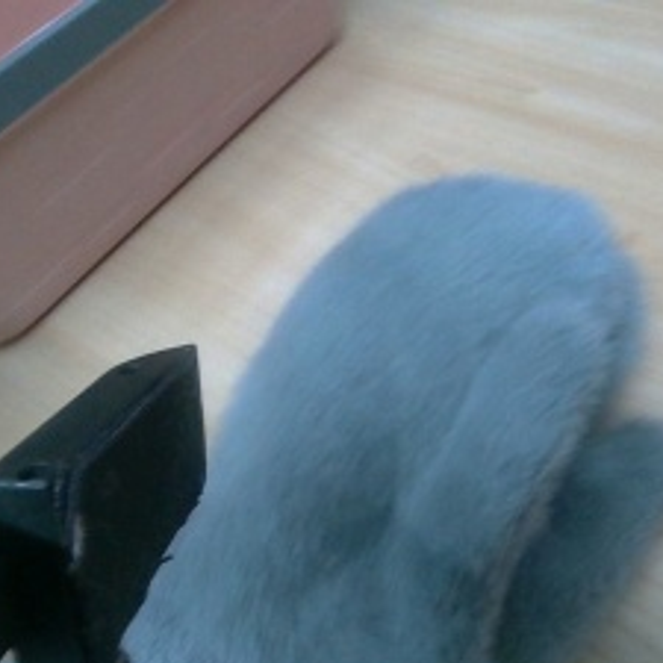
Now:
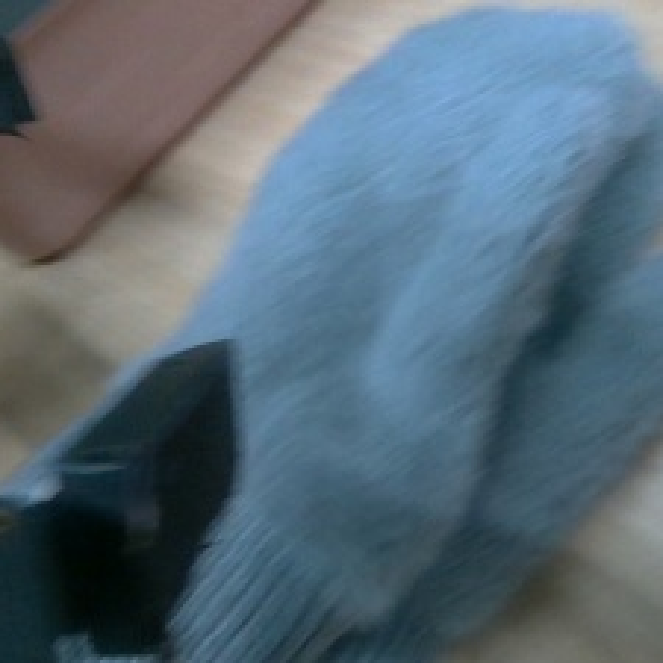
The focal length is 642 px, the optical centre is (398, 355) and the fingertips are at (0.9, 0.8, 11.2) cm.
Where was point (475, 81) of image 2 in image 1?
[477, 266]
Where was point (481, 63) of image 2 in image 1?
[482, 246]
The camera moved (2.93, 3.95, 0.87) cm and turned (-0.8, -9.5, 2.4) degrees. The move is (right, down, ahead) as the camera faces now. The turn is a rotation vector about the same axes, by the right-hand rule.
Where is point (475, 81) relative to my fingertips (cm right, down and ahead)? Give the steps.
Same point in image 1: (477, 266)
Lens distortion: small
Without the rotation = (477, 266) rotated by (0.8, 9.5, -2.4) degrees = (584, 248)
Disparity in y = 248 - 81 = 167 px
Pixels from centre = 248 - 355 = -107 px
Depth = (focal length * move down - pixels from centre * move ahead) / disparity = (642 * 3.95 - (-107) * 0.87) / 167 = (2535.9 - (-93.09)) / 167 = 2628.99 / 167 = 15.7 cm
Right of the camera = (x - centre x) * depth / focal length = (475 - 398) * 15.7 / 642 = 1.9 cm
Down from the camera = (y - centre y) * depth / focal length = (81 - 355) * 15.7 / 642 = -6.7 cm
Offset = (right, down, depth) - fingertips = (1.9, -6.7, 15.7) - (0.9, 0.8, 11.2) = (1.0, -7.5, 4.5) cm
Would the fingertips close on that exact spot? no
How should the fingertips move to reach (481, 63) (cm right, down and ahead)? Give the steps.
Same point in image 1: (482, 246)
Lens distortion: small
Without the rotation = (482, 246) rotated by (0.8, 9.5, -2.4) degrees = (589, 227)
Disparity in y = 227 - 63 = 164 px
Pixels from centre = 227 - 355 = -128 px
Depth = (focal length * move down - pixels from centre * move ahead) / disparity = (642 * 3.95 - (-128) * 0.87) / 164 = (2535.9 - (-111.36)) / 164 = 2647.26 / 164 = 16.1 cm
Right of the camera = (x - centre x) * depth / focal length = (481 - 398) * 16.1 / 642 = 2.1 cm
Down from the camera = (y - centre y) * depth / focal length = (63 - 355) * 16.1 / 642 = -7.3 cm
Offset = (right, down, depth) - fingertips = (2.1, -7.3, 16.1) - (0.9, 0.8, 11.2) = (1.2, -8.1, 4.9) cm
Would the fingertips close on that exact spot? no
